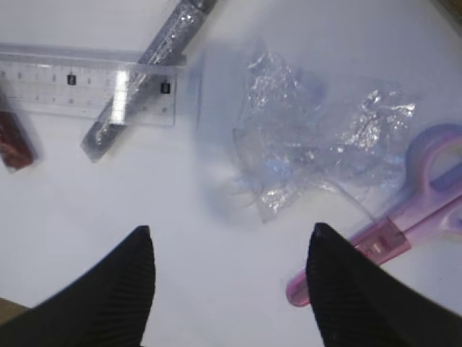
quick one: does the ruler seen at x=60, y=86 move right or left to get to the scissors seen at x=429, y=211?
Answer: right
is the scissors seen at x=429, y=211 down or up from the ruler seen at x=60, y=86 in the photo? one word answer
Answer: down
